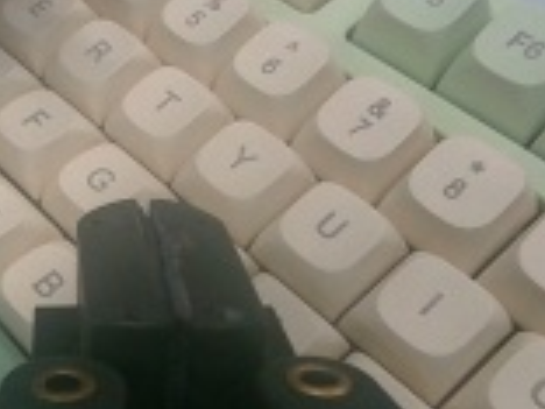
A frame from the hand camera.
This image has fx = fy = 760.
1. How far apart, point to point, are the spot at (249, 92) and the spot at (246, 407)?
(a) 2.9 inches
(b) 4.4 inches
(a) 2.9 inches
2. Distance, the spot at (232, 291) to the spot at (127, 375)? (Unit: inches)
0.6 inches.
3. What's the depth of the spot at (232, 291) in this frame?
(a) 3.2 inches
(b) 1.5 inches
(a) 3.2 inches
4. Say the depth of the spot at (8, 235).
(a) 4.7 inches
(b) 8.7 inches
(a) 4.7 inches
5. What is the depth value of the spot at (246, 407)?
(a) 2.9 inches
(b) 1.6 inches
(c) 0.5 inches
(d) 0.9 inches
(a) 2.9 inches
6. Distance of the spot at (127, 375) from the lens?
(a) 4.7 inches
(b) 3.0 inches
(b) 3.0 inches
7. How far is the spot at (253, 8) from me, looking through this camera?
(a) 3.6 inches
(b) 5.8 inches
(b) 5.8 inches
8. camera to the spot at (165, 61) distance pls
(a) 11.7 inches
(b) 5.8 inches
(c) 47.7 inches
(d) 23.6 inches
(b) 5.8 inches
